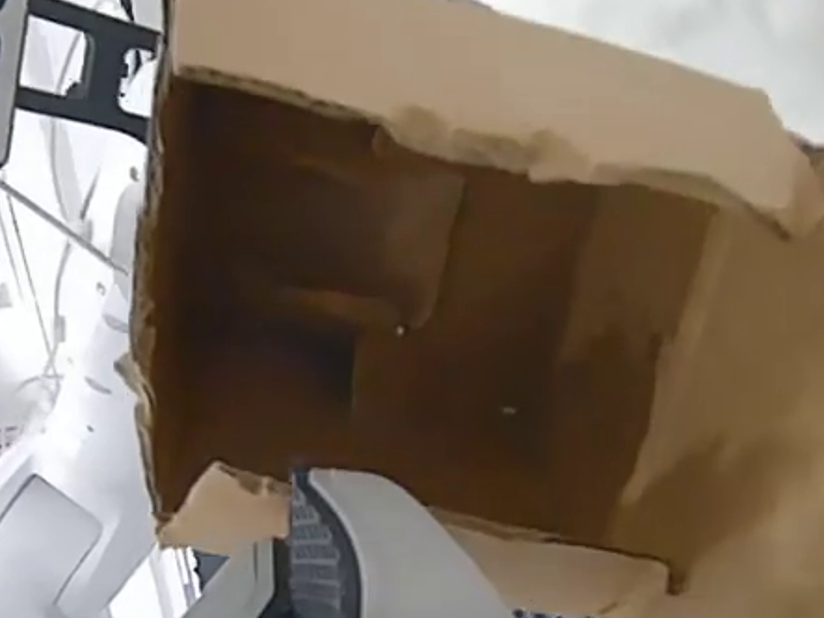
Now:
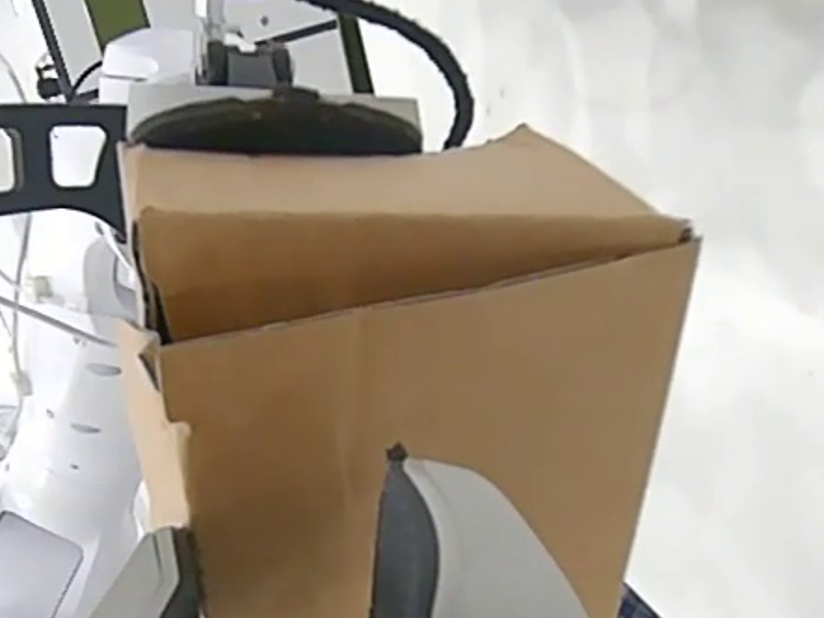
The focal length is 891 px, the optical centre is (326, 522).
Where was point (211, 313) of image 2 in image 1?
moved
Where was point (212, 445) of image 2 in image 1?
moved
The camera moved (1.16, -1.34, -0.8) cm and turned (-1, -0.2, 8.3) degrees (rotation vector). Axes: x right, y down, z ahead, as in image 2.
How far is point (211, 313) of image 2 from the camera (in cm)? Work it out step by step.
Match in image 1: it moved, so can't triangulate
Estimated depth ≈ 13.4 cm
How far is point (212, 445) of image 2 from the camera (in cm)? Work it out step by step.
Match in image 1: it moved, so can't triangulate
Estimated depth ≈ 13.4 cm
